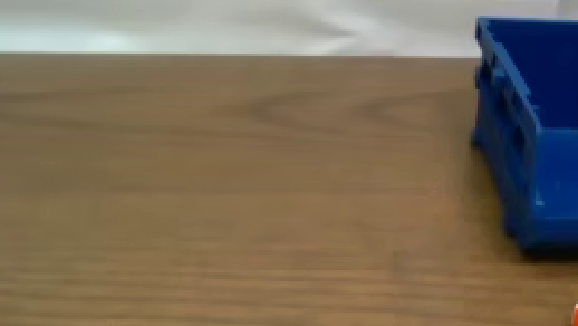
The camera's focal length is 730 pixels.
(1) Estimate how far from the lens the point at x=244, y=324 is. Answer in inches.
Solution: Roughly 13.8 in.
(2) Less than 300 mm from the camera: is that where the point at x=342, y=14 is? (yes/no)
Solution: No.
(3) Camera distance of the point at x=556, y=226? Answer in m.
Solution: Roughly 0.360 m.
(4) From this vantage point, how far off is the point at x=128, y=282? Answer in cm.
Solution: Roughly 38.0 cm.
